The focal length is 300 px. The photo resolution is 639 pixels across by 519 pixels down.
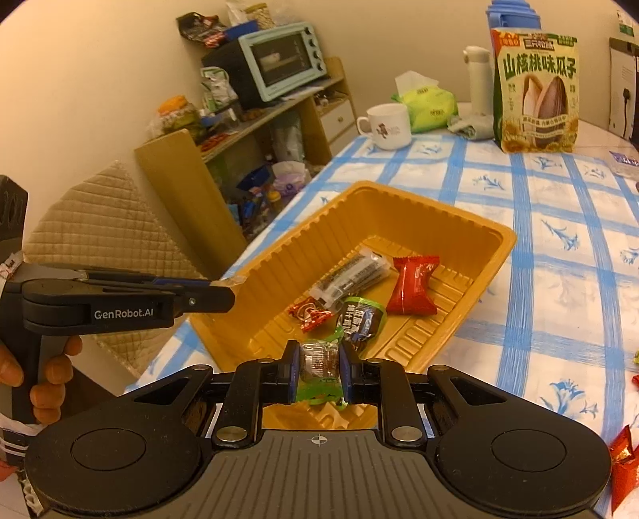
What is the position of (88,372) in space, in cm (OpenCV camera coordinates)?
(-92.0, 38.4, 87.9)

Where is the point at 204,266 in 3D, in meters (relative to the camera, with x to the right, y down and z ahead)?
(-0.497, -0.041, 1.223)

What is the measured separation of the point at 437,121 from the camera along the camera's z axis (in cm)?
57.1

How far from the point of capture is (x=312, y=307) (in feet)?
1.035

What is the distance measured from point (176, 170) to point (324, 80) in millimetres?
804

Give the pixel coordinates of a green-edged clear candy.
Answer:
(318, 365)

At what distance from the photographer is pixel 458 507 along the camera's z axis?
0.035 meters

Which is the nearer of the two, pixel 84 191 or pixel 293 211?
pixel 293 211

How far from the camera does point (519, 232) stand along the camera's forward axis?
31.8cm

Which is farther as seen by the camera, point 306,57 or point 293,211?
point 306,57

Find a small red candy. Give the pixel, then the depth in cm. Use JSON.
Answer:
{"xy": [309, 313], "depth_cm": 30.0}

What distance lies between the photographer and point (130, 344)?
0.810 m

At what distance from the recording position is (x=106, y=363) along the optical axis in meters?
0.934

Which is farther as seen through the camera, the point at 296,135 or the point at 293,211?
the point at 296,135

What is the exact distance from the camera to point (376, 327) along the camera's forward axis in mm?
281

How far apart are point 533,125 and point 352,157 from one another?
0.377 meters

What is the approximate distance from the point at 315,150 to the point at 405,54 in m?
0.604

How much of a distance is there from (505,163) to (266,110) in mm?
844

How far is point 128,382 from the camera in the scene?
103.1cm
